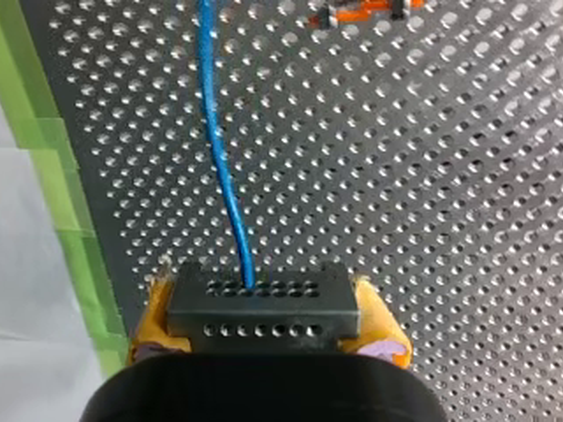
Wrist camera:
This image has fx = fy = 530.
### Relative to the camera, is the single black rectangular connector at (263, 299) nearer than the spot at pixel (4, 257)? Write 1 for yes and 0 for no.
1

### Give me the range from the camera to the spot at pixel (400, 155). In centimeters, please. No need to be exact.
39 centimeters

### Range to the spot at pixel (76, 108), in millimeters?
416 millimeters

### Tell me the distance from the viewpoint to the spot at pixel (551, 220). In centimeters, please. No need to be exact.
40 centimeters

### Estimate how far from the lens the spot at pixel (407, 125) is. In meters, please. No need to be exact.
0.37 meters

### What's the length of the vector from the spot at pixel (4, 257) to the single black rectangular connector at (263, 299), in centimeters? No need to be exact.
49 centimeters

